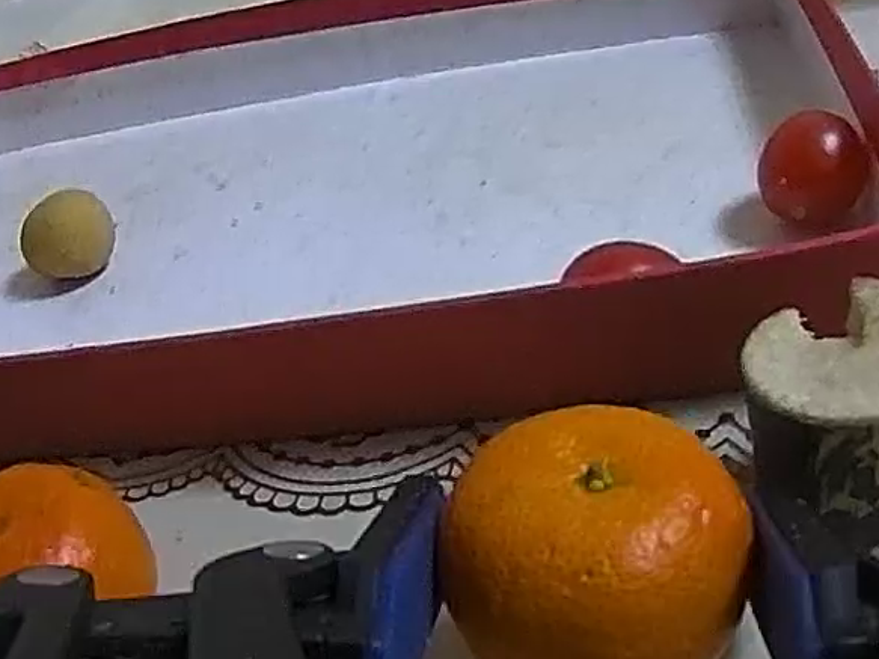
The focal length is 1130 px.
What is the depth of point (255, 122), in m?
0.370
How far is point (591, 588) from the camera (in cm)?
11.6
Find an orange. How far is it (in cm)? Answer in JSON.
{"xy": [597, 558], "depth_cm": 11.7}
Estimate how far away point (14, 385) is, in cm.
21.1
